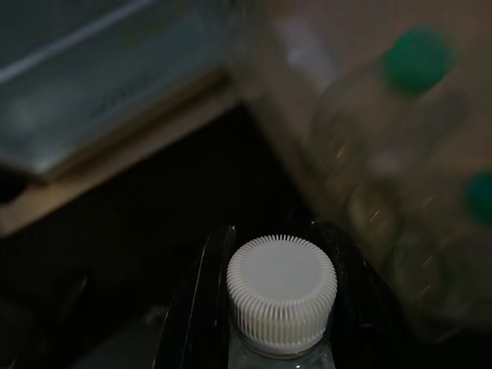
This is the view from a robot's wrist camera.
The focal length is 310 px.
Depth of the white cap at x=280, y=276 from the viewer (mm)? A rough figure will do. Say it as you would aloud. Answer: Seventy-two millimetres.
Please work out how wide the white cap at x=280, y=276 is. Use mm. A rough figure will do. Say it as you would aloud. Answer: Twenty-five millimetres.
